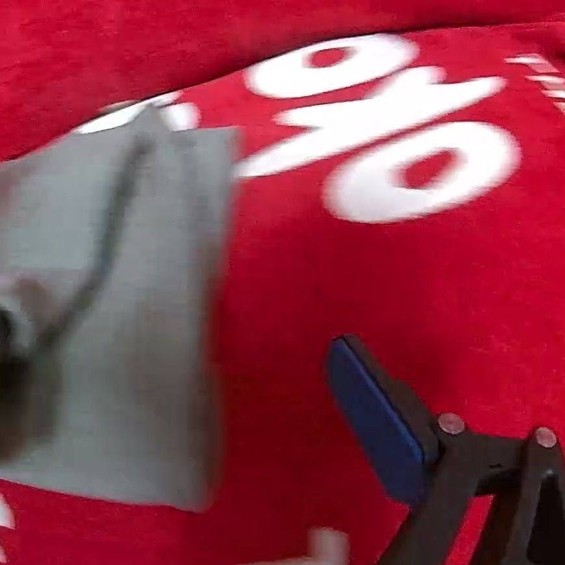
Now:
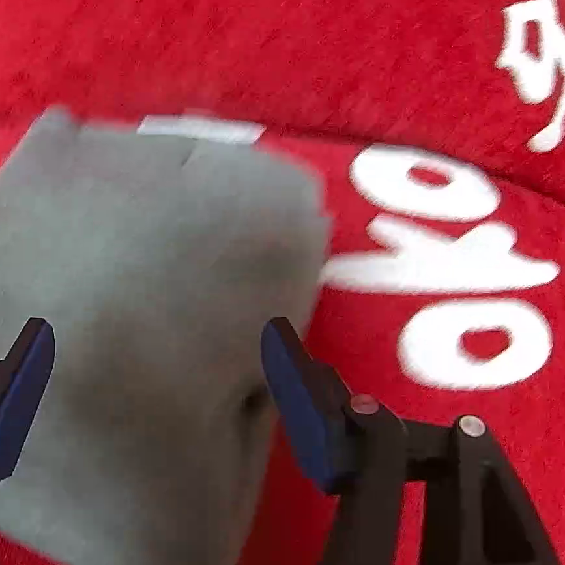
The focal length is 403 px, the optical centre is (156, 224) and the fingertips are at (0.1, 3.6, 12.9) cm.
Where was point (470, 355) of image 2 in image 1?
[414, 184]
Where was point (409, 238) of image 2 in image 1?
[321, 114]
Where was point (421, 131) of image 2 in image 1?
[298, 23]
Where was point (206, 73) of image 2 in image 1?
[99, 63]
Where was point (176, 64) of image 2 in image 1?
[75, 67]
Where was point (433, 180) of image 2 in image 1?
[334, 59]
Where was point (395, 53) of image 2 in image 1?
out of view
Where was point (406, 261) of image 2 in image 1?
[322, 133]
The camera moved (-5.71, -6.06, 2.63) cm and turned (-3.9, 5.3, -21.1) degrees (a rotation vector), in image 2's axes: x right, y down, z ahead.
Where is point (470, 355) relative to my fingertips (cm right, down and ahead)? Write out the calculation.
Match in image 1: (414, 184)
Lens distortion: too large to triangulate
Estimated depth: about 16.8 cm
Right of the camera: about 17.9 cm
Down from the camera: about 7.5 cm
From the fingertips = (right, down, depth) - fingertips = (17.9, 7.5, 16.8) - (0.1, 3.6, 12.9) = (17.8, 3.9, 3.9) cm
Would closing now pinch that exact spot? no
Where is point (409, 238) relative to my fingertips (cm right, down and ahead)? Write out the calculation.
Match in image 1: (321, 114)
Lens distortion: too large to triangulate
Estimated depth: about 22.9 cm
Right of the camera: about 16.8 cm
Down from the camera: about 1.0 cm
From the fingertips = (right, down, depth) - fingertips = (16.8, 1.0, 22.9) - (0.1, 3.6, 12.9) = (16.7, -2.6, 10.0) cm
Would closing now pinch that exact spot? no
